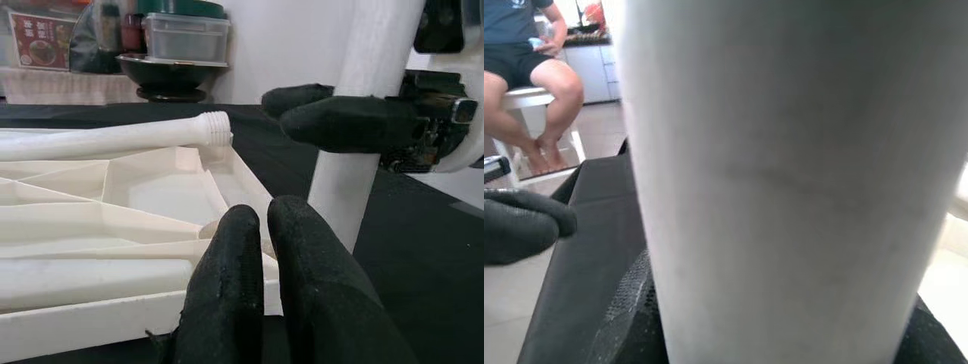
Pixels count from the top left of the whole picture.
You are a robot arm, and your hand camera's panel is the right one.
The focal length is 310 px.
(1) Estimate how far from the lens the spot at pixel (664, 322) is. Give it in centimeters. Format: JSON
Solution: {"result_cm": 7}
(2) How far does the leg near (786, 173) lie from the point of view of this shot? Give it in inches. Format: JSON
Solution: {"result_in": 2}
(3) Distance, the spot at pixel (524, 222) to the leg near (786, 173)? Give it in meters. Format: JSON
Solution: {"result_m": 0.14}
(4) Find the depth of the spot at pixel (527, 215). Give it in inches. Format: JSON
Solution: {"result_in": 6}
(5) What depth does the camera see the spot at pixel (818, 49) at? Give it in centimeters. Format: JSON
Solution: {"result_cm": 5}
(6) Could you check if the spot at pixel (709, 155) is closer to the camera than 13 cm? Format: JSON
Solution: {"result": true}
